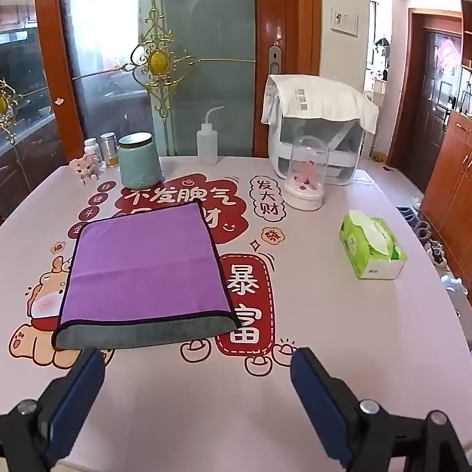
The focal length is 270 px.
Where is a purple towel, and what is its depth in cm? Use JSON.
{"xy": [145, 279], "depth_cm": 47.7}
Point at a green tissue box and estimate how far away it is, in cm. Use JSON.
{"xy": [375, 255], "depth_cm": 41.9}
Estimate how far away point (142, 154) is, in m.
0.629
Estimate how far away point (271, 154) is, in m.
0.735
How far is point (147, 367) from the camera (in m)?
0.370
